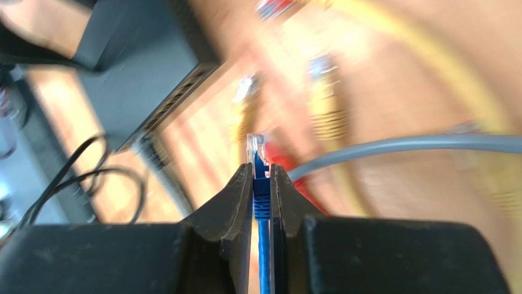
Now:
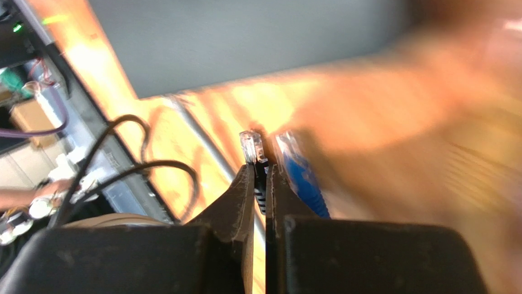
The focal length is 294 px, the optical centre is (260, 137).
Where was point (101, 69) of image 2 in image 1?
[67, 107]
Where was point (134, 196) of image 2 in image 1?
hidden
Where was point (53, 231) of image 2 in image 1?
on the gripper
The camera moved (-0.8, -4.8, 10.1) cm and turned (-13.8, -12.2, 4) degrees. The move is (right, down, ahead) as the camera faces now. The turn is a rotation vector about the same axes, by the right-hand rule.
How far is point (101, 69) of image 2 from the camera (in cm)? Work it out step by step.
Same point in image 1: (67, 107)
Lens distortion: small
Without the rotation = (67, 107) rotated by (13.8, 12.2, -4) degrees = (136, 50)
Shift in x = 136 - 101 = 35 px
Pixels from centre = 136 - 260 = -124 px
Depth = (focal length · move right - pixels from centre · move ahead) / shift = (294 · (-0.8) - (-124) · 10.1) / 35 = (-235.2 - (-1252.4)) / 35 = 1017.2 / 35 = 29.1 cm
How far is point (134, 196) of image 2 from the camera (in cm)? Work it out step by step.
Same point in image 1: hidden, so can't triangulate
Estimated depth ≈ 49.9 cm
